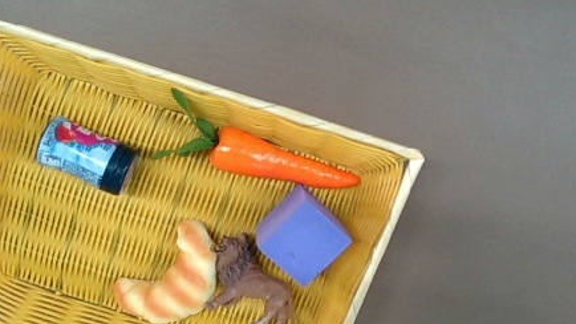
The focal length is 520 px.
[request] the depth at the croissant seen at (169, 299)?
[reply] That's 19.6 inches.
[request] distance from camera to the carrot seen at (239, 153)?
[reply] Close to 18.4 inches.
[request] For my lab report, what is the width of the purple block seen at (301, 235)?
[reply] I'd say 2.9 inches.
